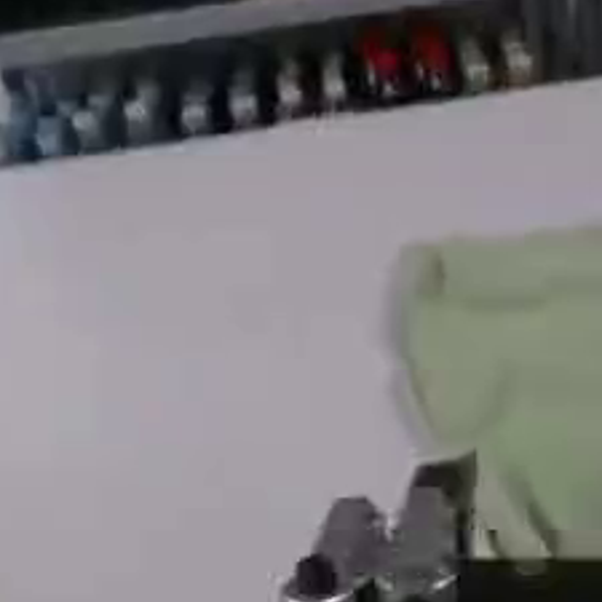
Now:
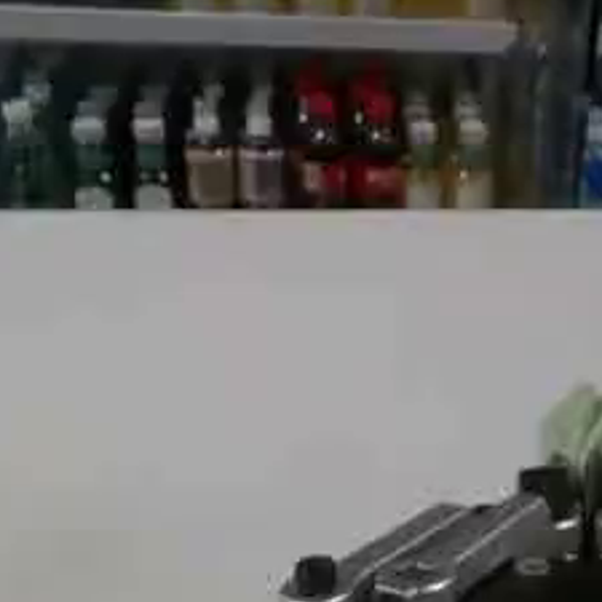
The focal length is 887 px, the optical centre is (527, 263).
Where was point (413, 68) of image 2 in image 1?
[463, 20]
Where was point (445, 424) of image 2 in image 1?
[496, 217]
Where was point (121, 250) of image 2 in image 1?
[256, 155]
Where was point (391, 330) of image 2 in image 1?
[454, 173]
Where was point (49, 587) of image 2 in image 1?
[261, 322]
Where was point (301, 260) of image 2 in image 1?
[383, 142]
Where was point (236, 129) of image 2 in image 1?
[317, 96]
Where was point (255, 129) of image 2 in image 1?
[331, 92]
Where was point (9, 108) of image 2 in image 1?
[128, 109]
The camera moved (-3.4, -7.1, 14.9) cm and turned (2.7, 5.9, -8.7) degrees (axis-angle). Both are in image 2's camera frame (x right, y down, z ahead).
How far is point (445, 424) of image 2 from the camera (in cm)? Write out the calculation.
In image 1: (496, 217)
Lens distortion: small
Corrected for the turn = (496, 217) rotated by (-2.7, -5.9, 8.7) degrees = (409, 247)
Parallax in y = 247 - 424 = -177 px
Pixels from centre = 247 - 263 = -16 px
Depth = (focal length · move down - pixels from centre · move ahead) / parallax = (887 · (-7.1) - (-16) · 14.9) / (-177) = (-6297.7 - (-238.4)) / (-177) = -6059.3 / (-177) = 34.2 cm
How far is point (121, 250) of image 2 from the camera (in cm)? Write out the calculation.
In image 1: (256, 155)
Lens distortion: small
Corrected for the turn = (256, 155) rotated by (-2.7, -5.9, 8.7) degrees = (172, 146)
Parallax in y = 146 - 250 = -104 px
Pixels from centre = 146 - 263 = -117 px
Depth = (focal length · move down - pixels from centre · move ahead) / parallax = (887 · (-7.1) - (-117) · 14.9) / (-104) = (-6297.7 - (-1743.3)) / (-104) = -4554.4 / (-104) = 43.8 cm
